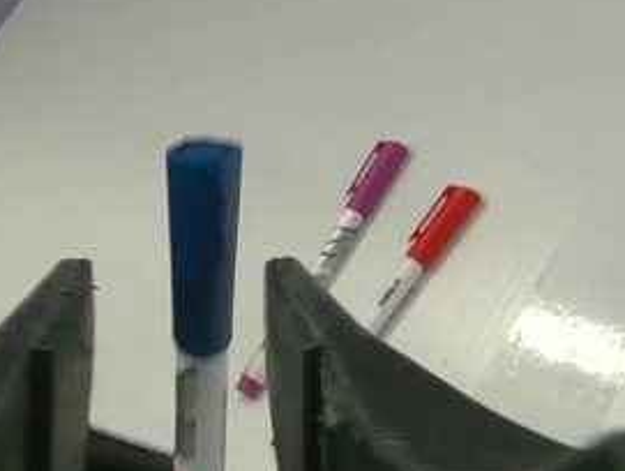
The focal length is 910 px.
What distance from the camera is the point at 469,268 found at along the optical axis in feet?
1.314

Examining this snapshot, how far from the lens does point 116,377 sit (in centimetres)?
46.3

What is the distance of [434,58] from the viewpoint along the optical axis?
476mm

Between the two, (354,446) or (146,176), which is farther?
(146,176)

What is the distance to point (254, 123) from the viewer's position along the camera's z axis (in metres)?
0.515

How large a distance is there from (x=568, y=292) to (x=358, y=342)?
0.284m

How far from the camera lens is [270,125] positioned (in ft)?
1.669

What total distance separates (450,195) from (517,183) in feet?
0.095

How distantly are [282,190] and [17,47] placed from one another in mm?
342

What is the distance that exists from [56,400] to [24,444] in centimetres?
1.9

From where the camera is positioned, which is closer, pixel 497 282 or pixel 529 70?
pixel 497 282

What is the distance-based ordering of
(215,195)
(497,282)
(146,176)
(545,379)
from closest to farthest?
(215,195) < (545,379) < (497,282) < (146,176)

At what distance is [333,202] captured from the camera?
458 mm

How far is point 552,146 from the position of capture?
41.4cm

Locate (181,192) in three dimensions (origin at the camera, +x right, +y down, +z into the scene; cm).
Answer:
(-2.1, -0.7, 14.6)

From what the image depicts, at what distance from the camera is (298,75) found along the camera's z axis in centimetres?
52.0

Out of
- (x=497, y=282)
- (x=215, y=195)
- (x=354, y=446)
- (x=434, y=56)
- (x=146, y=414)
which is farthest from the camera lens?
(x=434, y=56)

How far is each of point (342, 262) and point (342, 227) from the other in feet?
0.053

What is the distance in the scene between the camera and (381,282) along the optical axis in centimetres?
41.8

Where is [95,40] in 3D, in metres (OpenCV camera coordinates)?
(-0.160, -0.144, 0.652)

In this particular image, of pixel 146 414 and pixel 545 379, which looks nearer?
pixel 545 379

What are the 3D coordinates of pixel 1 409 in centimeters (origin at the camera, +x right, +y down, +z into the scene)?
(-2.9, 1.7, 8.3)

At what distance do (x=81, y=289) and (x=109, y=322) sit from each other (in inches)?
14.44
